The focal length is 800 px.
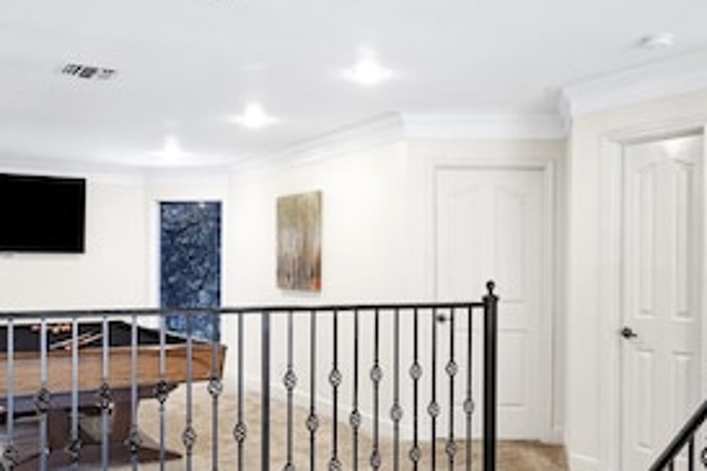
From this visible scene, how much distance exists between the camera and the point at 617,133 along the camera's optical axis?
4.59m

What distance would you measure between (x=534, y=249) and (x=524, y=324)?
529 millimetres

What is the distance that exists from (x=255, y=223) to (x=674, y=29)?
500 centimetres

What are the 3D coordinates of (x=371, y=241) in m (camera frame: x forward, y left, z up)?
(6.05, -0.15, -0.06)

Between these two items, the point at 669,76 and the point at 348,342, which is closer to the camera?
the point at 669,76

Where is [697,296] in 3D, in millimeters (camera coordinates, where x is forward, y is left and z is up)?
(4188, -1843, -328)

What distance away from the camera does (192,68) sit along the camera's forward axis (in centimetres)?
459

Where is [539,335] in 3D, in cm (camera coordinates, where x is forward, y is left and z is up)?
(553, -131, -70)

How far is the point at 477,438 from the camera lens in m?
5.52

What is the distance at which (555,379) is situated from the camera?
5.49 m

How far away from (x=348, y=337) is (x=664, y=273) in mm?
2716

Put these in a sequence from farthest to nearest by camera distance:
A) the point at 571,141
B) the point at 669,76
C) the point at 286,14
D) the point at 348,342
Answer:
the point at 348,342
the point at 571,141
the point at 669,76
the point at 286,14

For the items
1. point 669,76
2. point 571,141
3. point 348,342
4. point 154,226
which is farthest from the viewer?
point 154,226

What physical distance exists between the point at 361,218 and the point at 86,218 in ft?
12.3

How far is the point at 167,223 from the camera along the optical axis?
8.97 meters

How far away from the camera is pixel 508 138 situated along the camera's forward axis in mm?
5568

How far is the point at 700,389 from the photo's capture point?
4.07 m

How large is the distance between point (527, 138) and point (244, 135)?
2.40 m

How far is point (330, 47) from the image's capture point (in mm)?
4096

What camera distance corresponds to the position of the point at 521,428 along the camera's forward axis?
5.52 m

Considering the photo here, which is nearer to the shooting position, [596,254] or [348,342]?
[596,254]

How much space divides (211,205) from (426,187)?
3.86 m

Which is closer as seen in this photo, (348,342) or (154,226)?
(348,342)
